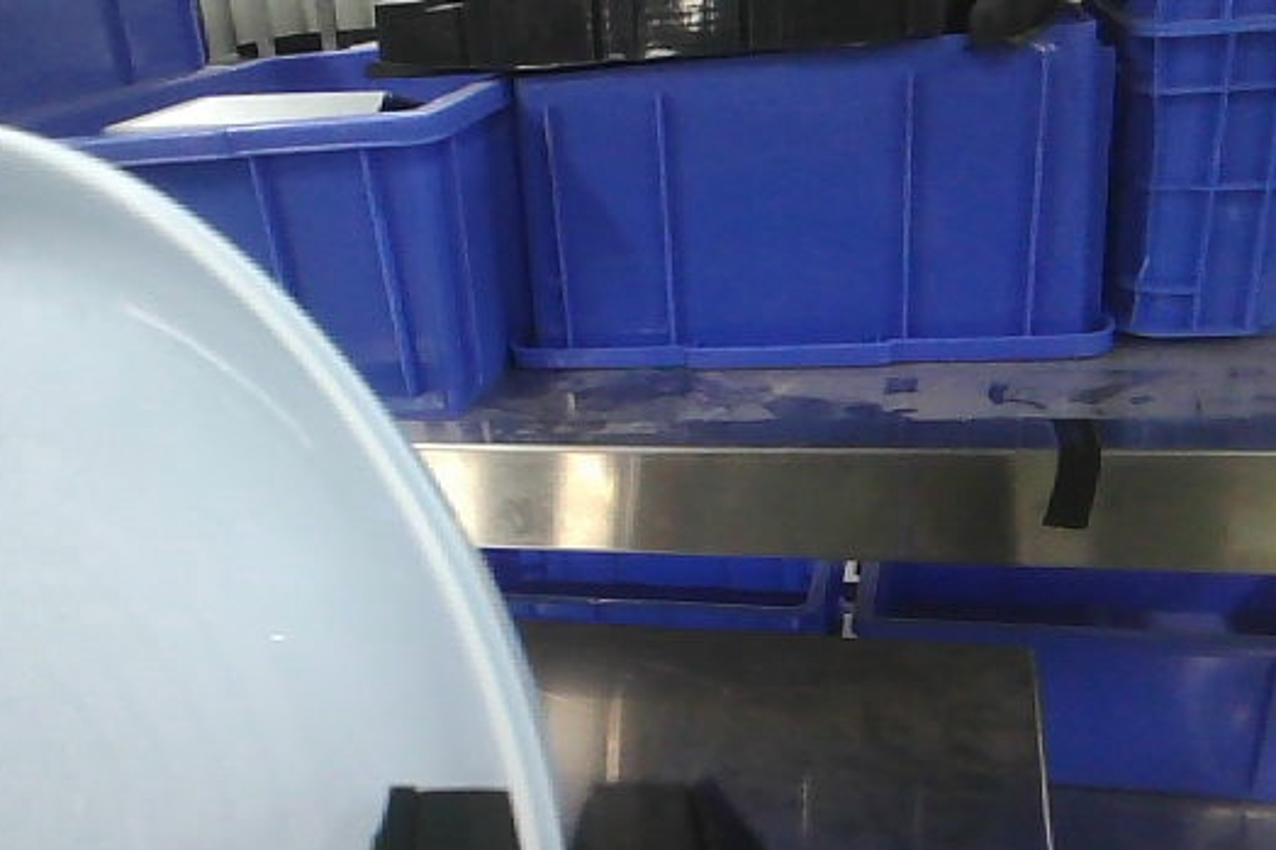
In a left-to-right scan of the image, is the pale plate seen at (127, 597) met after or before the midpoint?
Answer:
before
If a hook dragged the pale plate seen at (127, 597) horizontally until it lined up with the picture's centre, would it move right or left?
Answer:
right
